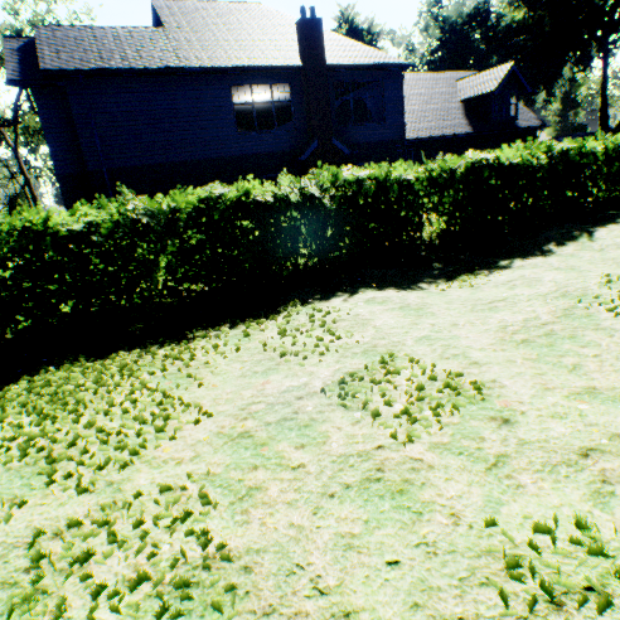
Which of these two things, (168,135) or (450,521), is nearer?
(450,521)

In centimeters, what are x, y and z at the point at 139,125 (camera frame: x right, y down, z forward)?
(-680, -735, 1580)

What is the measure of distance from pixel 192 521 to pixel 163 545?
25 cm

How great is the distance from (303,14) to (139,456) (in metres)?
19.4

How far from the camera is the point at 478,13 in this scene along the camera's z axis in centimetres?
5803

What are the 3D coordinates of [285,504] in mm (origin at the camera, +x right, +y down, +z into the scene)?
(-190, 1479, 3090)

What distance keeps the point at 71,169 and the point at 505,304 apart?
53.6 feet

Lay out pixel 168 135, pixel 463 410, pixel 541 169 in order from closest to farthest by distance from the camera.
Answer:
1. pixel 463 410
2. pixel 541 169
3. pixel 168 135

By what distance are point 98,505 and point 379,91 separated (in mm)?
23452

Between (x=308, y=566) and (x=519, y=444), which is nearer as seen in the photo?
(x=308, y=566)

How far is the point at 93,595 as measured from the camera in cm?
254

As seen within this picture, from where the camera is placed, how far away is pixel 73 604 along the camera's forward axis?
100.0 inches

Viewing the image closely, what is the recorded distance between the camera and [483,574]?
2392mm

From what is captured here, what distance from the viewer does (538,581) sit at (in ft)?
7.47

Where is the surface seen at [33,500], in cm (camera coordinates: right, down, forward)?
(-241, 166, 349)

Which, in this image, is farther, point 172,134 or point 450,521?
point 172,134

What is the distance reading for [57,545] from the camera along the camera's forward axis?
9.86 feet

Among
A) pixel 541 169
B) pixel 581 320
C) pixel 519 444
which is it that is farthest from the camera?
pixel 541 169

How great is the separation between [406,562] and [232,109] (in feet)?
59.9

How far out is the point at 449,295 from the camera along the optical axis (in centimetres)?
793

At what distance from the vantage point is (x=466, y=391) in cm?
421

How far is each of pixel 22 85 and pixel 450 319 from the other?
16498 millimetres

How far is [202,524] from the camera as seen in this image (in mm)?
3011
